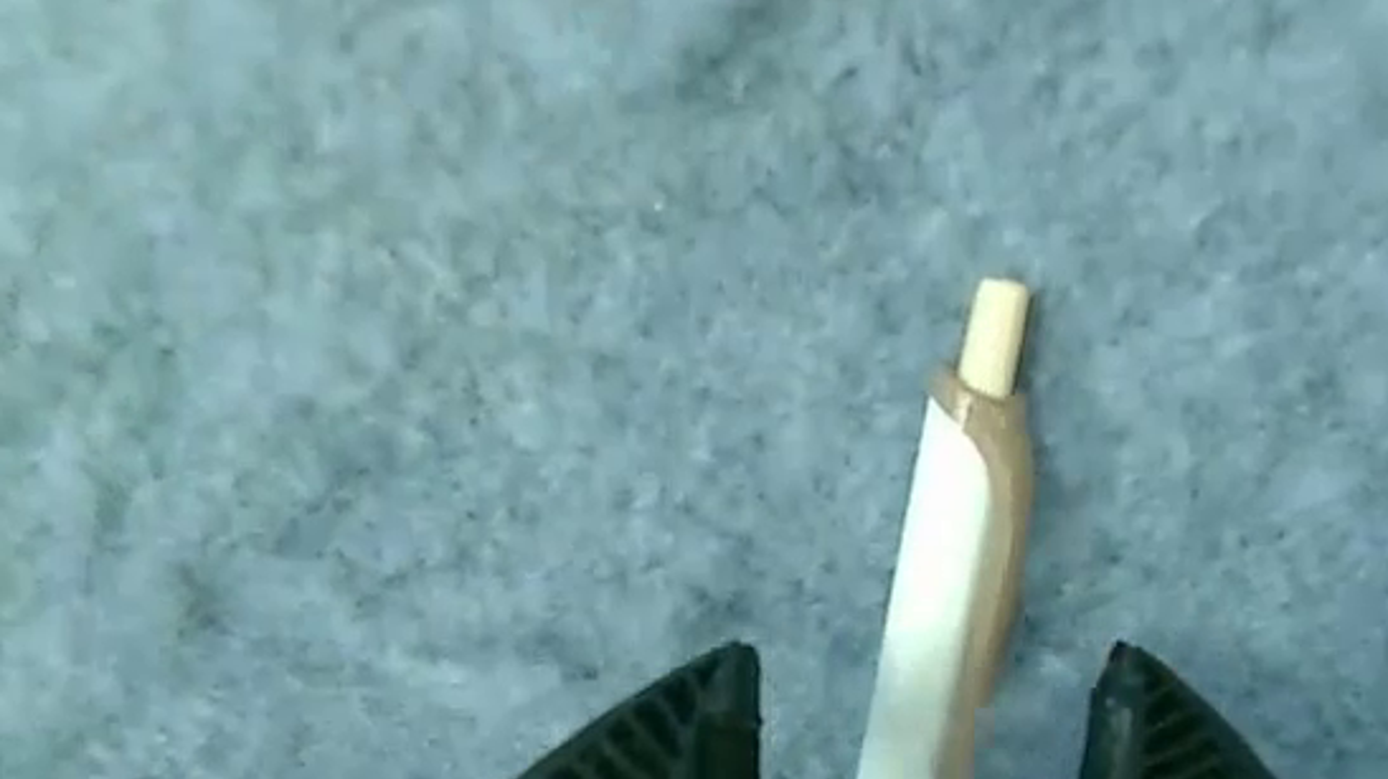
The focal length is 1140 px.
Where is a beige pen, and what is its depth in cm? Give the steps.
Pixel: (924, 666)
Opposite edges: (876, 670), (990, 693)
Span in pixels = sqrt((990 - 876)**2 + (693 - 670)**2) = 116 px
Actual span ~ 1.4 cm
Distance from the camera = focal length * actual span / span in pixels = 1140 * 1.4 / 116 = 13.8 cm
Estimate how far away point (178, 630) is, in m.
0.142
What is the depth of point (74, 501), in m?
0.136
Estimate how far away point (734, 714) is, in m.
0.112
